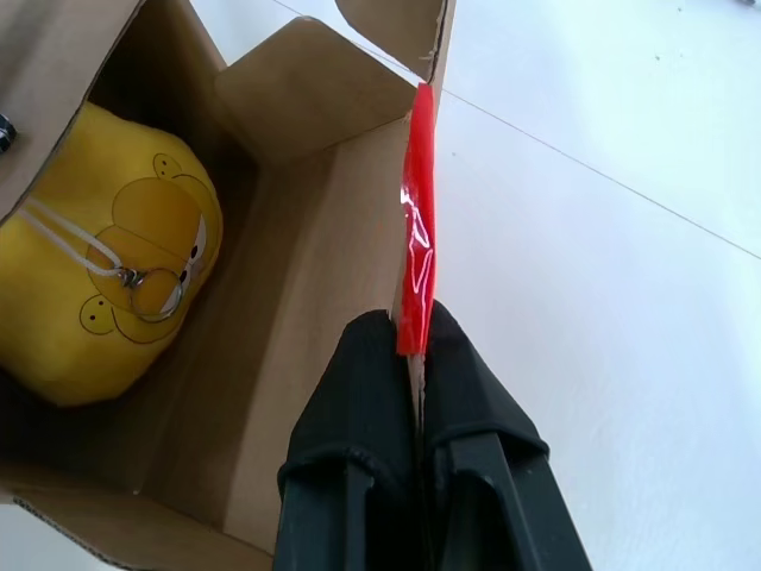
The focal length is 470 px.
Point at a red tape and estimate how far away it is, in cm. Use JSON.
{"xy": [417, 238], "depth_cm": 6.9}
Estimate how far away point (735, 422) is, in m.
0.218
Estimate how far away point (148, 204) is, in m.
0.151
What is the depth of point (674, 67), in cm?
31.1
